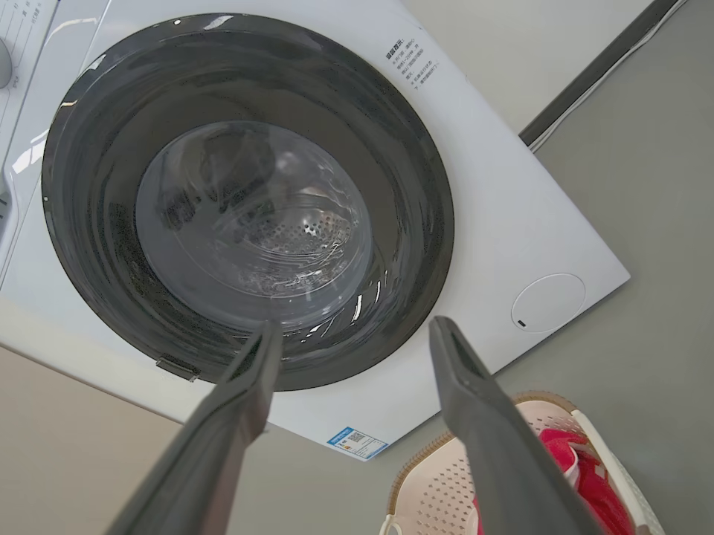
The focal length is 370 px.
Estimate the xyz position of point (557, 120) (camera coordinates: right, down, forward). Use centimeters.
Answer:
(56.4, -41.6, 106.5)

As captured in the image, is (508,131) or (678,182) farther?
(678,182)

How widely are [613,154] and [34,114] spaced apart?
982mm

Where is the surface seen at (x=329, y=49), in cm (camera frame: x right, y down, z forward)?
(-2.8, -21.6, 37.6)

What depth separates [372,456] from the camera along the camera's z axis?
76.5 cm

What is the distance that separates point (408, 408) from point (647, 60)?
98.4 centimetres

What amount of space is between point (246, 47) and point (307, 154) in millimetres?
129

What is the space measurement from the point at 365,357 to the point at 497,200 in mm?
297

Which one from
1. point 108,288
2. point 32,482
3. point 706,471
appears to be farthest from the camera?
point 32,482

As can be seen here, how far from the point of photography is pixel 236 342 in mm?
562

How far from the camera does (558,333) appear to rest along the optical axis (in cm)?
63.0

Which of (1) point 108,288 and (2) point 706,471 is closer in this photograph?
(2) point 706,471

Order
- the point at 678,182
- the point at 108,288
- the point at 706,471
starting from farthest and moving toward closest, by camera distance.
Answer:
the point at 678,182, the point at 108,288, the point at 706,471

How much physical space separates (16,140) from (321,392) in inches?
21.71

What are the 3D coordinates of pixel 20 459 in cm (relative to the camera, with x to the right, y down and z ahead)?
(-117.3, 66.6, 115.8)

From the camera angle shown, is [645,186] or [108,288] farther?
[645,186]

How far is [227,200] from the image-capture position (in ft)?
1.622

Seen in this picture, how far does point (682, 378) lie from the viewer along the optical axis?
448 millimetres

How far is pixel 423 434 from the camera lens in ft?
2.358

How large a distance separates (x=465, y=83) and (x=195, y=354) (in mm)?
516

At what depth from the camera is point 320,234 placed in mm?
527

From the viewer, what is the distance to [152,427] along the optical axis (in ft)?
4.765

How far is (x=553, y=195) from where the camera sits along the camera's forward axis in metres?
0.499
